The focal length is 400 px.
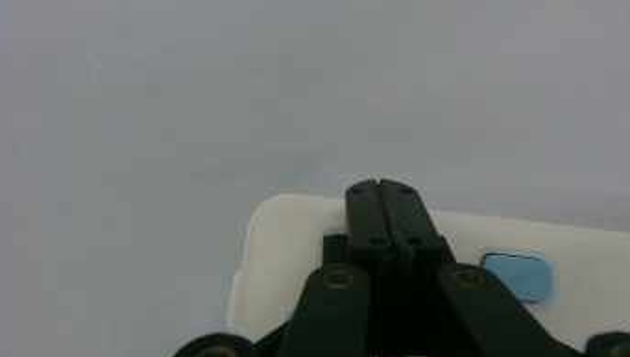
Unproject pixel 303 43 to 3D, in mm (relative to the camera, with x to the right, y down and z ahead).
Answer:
(-4, -51, 155)

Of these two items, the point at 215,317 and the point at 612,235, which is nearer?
the point at 612,235

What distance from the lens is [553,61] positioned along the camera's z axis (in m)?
0.140

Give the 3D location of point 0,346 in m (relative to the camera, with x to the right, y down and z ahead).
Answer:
(-0.112, 0.060, 0.150)

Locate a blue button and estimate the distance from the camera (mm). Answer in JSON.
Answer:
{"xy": [516, 276], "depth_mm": 100}

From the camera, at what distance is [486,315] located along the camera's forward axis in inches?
2.37

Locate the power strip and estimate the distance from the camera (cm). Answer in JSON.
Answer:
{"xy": [584, 270], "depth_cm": 9.9}

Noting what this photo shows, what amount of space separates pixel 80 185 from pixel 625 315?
0.596 ft

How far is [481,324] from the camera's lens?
5.8 cm

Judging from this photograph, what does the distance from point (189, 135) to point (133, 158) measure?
0.89 inches

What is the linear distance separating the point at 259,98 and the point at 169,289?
76mm

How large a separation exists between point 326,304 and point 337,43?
0.114 metres

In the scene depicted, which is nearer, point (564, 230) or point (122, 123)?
point (564, 230)

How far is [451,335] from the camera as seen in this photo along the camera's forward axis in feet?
0.211

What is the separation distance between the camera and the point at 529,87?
0.139 meters

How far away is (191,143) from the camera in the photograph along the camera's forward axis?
0.506 ft

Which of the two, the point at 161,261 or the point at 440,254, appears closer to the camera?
the point at 440,254

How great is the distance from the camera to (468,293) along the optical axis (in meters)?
0.066

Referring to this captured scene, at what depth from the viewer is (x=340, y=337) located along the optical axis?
0.057 m
